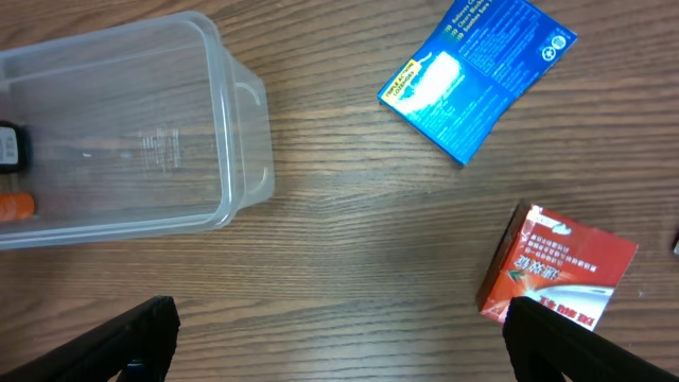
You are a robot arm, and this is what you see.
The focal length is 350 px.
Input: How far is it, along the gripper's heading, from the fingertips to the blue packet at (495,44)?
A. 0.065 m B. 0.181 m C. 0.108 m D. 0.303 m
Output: B
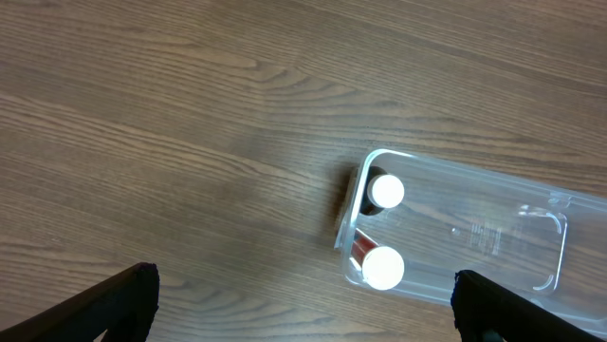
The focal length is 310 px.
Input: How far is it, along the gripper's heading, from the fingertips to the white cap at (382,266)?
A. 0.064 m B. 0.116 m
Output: B
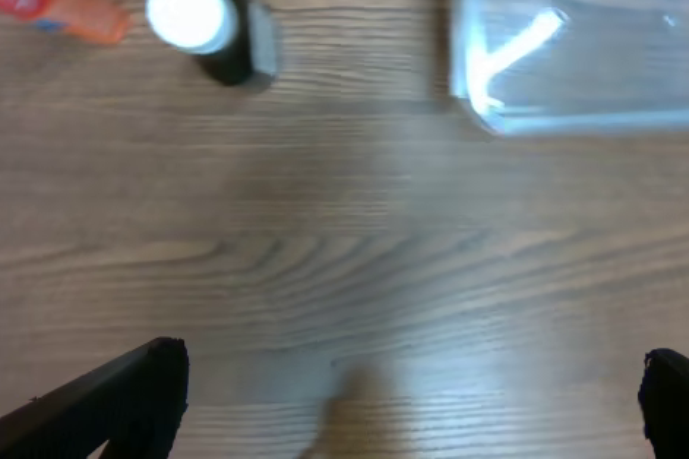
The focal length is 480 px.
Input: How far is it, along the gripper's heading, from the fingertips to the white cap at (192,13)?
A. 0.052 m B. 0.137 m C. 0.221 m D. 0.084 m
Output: B
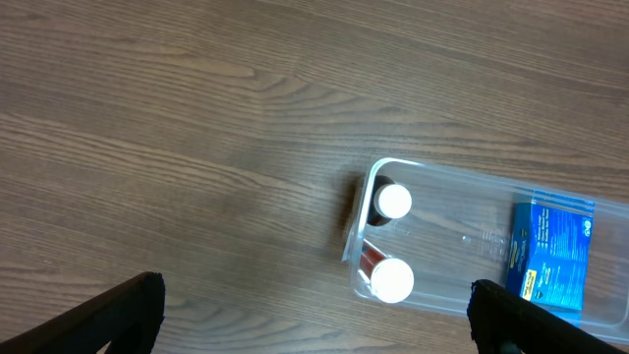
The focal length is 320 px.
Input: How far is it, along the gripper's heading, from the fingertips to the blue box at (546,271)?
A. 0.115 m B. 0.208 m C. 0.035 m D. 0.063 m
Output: B
